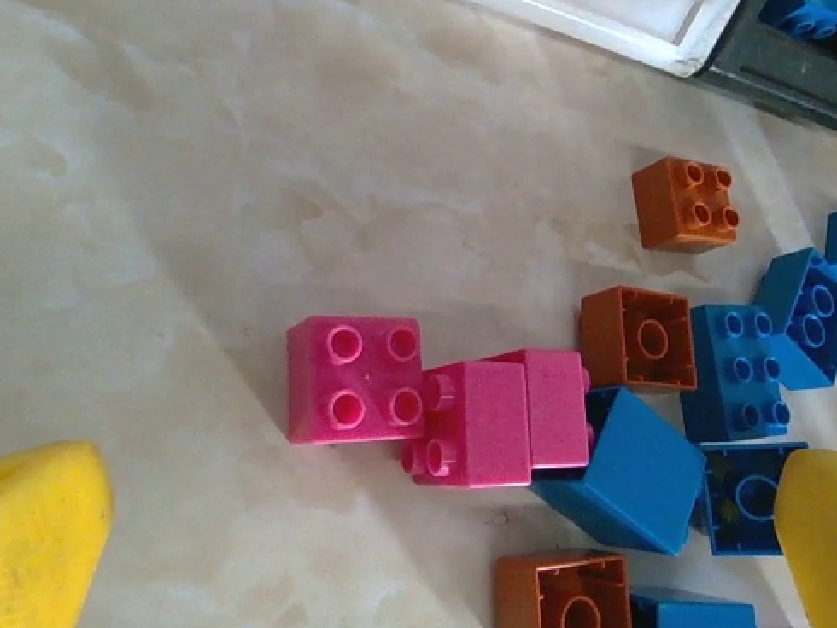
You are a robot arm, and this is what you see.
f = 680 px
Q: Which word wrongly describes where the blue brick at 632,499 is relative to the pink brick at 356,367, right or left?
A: Left
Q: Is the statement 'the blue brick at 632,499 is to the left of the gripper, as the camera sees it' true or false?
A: False
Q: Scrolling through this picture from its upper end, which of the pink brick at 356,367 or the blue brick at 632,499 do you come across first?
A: The pink brick
